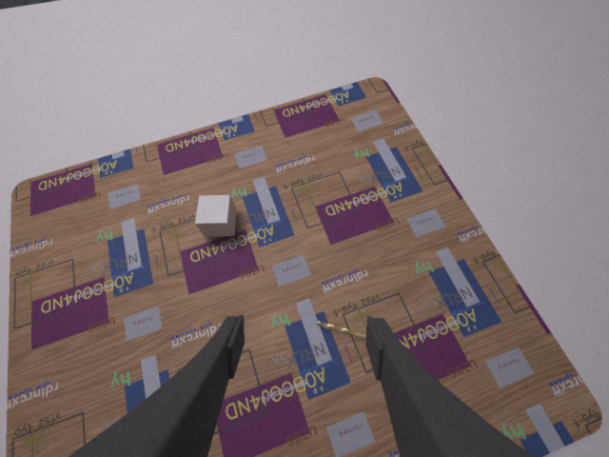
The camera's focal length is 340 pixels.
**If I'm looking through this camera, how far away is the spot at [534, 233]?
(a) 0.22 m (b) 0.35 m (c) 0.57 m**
(b) 0.35 m

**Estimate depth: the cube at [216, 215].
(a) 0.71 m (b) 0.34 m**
(b) 0.34 m

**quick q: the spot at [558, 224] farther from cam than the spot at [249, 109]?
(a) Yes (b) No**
(b) No

